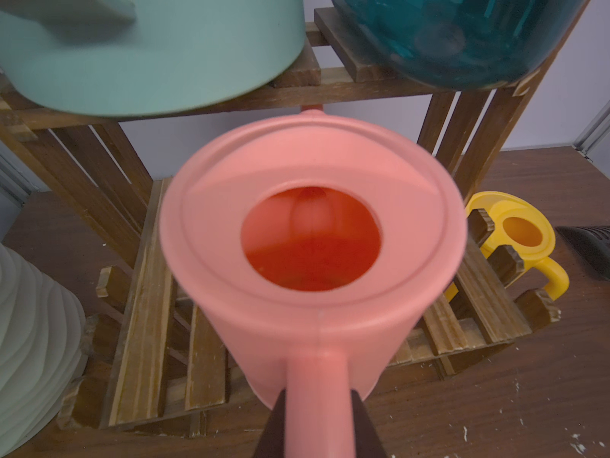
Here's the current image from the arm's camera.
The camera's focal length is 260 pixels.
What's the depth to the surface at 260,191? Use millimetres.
About 95 millimetres.
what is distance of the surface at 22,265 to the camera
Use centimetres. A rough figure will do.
It's 26 centimetres away.
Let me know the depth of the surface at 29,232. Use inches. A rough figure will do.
Estimated at 17 inches.
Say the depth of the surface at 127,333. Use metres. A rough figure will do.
0.17 metres.
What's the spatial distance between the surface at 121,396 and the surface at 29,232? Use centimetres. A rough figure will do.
Around 43 centimetres.
